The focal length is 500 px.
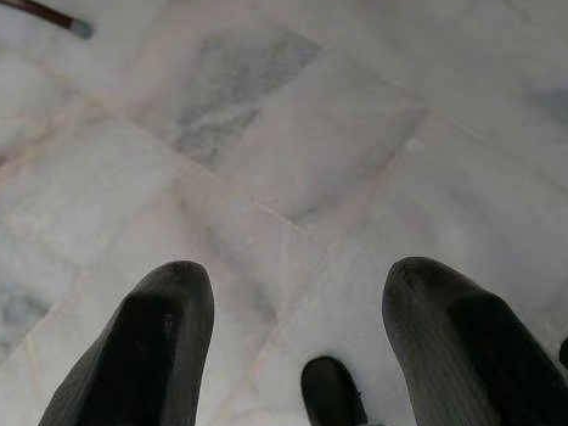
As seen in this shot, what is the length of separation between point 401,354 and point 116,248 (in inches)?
27.07

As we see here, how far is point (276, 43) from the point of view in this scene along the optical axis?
78.0 cm

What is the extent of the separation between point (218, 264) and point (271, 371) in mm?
166

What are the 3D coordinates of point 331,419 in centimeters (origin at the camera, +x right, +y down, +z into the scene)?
(5.8, 25.0, 58.7)

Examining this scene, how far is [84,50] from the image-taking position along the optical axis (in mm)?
832

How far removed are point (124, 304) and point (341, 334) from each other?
61.7cm

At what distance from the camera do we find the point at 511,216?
0.68 meters

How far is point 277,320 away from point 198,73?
0.40 meters

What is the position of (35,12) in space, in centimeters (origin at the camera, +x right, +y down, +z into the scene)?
(-39.5, -31.9, 79.1)

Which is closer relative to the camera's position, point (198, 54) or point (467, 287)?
point (467, 287)

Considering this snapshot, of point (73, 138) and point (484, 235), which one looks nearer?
point (484, 235)

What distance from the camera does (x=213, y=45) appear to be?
79.6 cm

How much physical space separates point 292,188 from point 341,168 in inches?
2.92

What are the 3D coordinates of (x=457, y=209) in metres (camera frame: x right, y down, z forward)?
(0.237, -0.003, 0.685)

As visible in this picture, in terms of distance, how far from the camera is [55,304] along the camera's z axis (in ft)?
2.35

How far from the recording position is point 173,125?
764 millimetres

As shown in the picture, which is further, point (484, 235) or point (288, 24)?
point (288, 24)

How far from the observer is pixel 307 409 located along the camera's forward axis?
0.62 meters

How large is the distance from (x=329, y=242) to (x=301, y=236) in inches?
1.57

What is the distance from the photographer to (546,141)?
0.70 meters

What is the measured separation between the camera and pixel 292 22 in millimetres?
788

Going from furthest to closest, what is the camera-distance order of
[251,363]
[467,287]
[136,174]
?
[136,174] > [251,363] > [467,287]

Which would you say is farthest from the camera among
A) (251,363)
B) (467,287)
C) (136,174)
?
(136,174)
